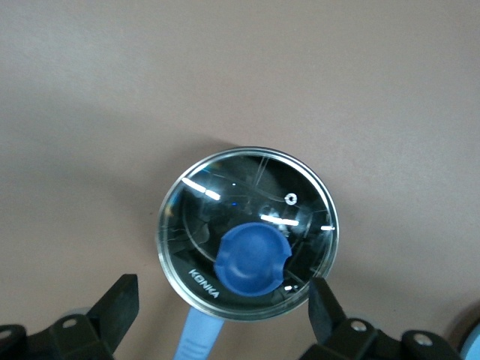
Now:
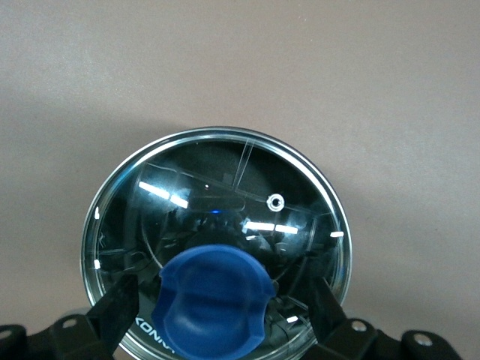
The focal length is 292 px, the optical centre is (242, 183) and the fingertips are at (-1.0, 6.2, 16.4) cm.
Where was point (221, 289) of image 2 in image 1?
[258, 251]
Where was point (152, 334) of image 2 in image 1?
[202, 284]
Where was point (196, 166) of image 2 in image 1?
[227, 170]
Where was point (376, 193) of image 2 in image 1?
[359, 196]
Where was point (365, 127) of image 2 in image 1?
[353, 147]
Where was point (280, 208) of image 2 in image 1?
[293, 202]
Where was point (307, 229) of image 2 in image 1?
[305, 222]
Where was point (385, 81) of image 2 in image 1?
[369, 114]
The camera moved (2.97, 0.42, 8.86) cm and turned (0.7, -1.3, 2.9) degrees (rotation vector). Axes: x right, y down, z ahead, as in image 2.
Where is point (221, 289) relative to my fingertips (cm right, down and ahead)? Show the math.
Match in image 1: (258, 251)
Lens distortion: small
With the camera's turn undone = (258, 251) rotated by (-0.7, 1.3, -2.9) degrees = (268, 254)
Parallax in x = 268 − 221 = 47 px
Pixels from centre = 268 − 242 = 26 px
Depth = (focal length × move right − pixels from centre × move ahead) / parallax = (292 × 2.97 − 26 × 8.86) / 47 = (867.24 − 230.36) / 47 = 636.88 / 47 = 13.6 cm
Right of the camera = (x − centre x) × depth / focal length = (221 − 242) × 13.6 / 292 = -1.0 cm
Down from the camera = (y − centre y) × depth / focal length = (289 − 183) × 13.6 / 292 = 4.9 cm
From the fingertips = (right, down, depth) − fingertips = (-1.0, 4.9, 13.6) − (-1.0, 6.2, 16.4) = (0.0, -1.3, -2.8) cm
Between the fingers? maybe
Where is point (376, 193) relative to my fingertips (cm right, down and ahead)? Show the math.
Match in image 1: (359, 196)
Lens distortion: small
With the camera's turn undone = (359, 196) rotated by (-0.7, 1.3, -2.9) degrees = (367, 194)
Parallax in x = 367 − 376 = -9 px, too small to triangulate
Depth ≈ 27.0 cm
Right of the camera = (x − centre x) × depth / focal length = (376 − 242) × 27.0 / 292 = 12.4 cm
Down from the camera = (y − centre y) × depth / focal length = (193 − 183) × 27.0 / 292 = 0.9 cm
From the fingertips = (right, down, depth) − fingertips = (12.4, 0.9, 27.0) − (-1.0, 6.2, 16.4) = (13.4, -5.3, 10.6) cm
Between the fingers? no
